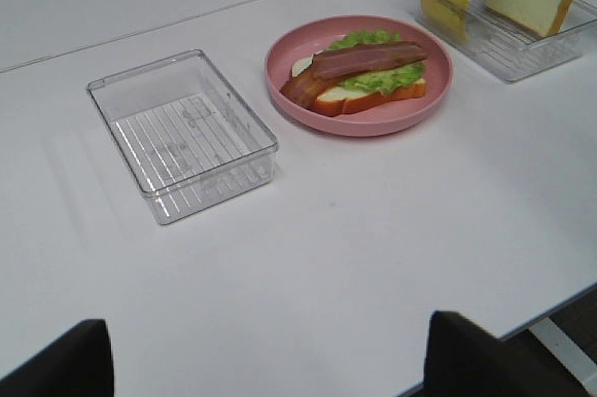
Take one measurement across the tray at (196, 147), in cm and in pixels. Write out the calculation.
True size ≈ 13.5 cm
Edge pixels: (125, 160), (241, 99)
Size in the image = √((241 − 125)² + (160 − 99)²) = 131 px
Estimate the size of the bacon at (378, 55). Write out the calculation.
True size ≈ 13.2 cm
Edge pixels: (311, 67), (422, 48)
Size in the image = √((422 − 311)² + (67 − 48)²) = 113 px
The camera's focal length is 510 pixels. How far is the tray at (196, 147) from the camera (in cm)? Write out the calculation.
Depth = focal length × true size / size in the image = 510 × 13.5 / 131 = 52.6 cm
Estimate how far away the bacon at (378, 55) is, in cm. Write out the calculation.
Depth = focal length × true size / size in the image = 510 × 13.2 / 113 = 59.6 cm
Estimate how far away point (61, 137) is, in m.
0.557
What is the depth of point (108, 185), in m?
0.506
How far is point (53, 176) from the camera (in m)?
0.517
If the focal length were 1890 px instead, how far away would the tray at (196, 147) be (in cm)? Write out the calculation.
Depth = focal length × true size / size in the image = 1890 × 13.5 / 131 = 194.8 cm
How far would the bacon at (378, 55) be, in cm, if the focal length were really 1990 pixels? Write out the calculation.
Depth = focal length × true size / size in the image = 1990 × 13.2 / 113 = 232.5 cm
